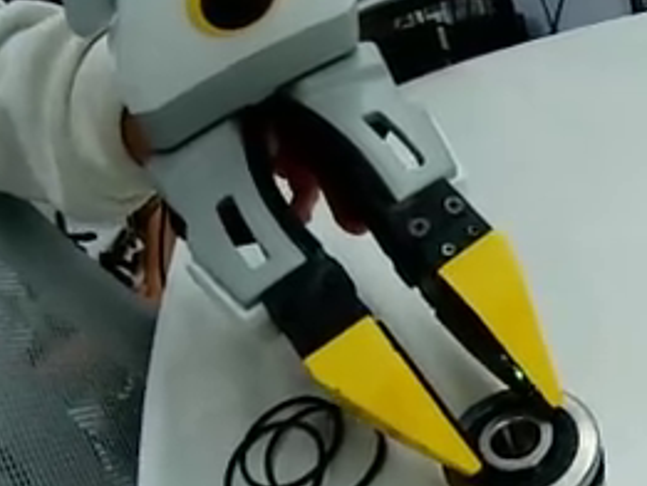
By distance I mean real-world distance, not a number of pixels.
Prompt: How far does pixel 276,385 sit from pixel 643,425? Roughly is fine.
Response: 0.15 m

Prompt: depth from camera for pixel 276,385
Roughly is fine.
Response: 0.22 m

Prompt: Pixel 73,256 and pixel 462,216: which one is nearer to the camera?
Response: pixel 462,216

Prompt: Find the distance between pixel 368,273 and the camera. Roughly is fine.
Response: 0.26 m

Prompt: Tell me if pixel 169,55 is beyond 0.2 m from the camera. Return a boolean.
Response: false

Prompt: For this image, determine the depth of pixel 127,3. Roughly is fine.
Response: 0.12 m

